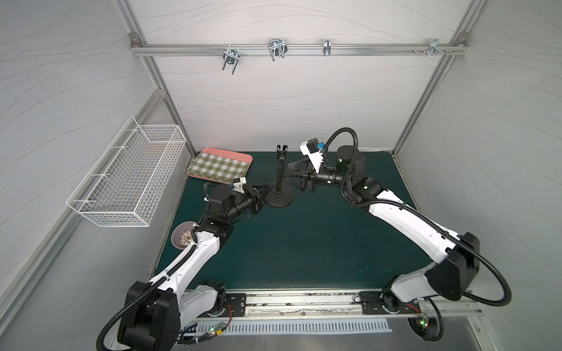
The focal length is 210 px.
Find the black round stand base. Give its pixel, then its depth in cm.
(275, 200), 72.4 cm
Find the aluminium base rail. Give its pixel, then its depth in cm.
(258, 306), 76.8 cm
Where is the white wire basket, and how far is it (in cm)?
(128, 184), 70.4 cm
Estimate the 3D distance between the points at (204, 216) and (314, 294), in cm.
49.7
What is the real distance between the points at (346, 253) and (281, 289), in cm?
29.1
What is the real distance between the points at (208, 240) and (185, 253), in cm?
6.4
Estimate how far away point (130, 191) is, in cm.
68.6
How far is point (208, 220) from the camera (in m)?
0.638
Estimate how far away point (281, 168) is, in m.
0.659
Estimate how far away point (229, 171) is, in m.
1.147
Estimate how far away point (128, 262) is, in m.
0.760
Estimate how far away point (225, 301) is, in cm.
75.3
